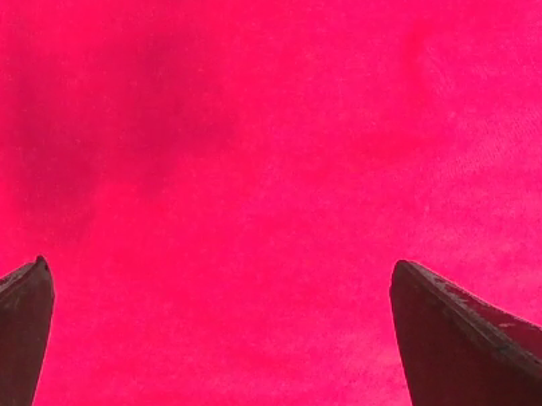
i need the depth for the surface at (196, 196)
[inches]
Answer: 8.2 inches
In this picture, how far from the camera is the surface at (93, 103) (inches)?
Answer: 7.5 inches
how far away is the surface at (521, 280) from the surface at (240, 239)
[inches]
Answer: 5.1 inches
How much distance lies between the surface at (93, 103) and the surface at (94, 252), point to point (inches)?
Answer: 2.0 inches
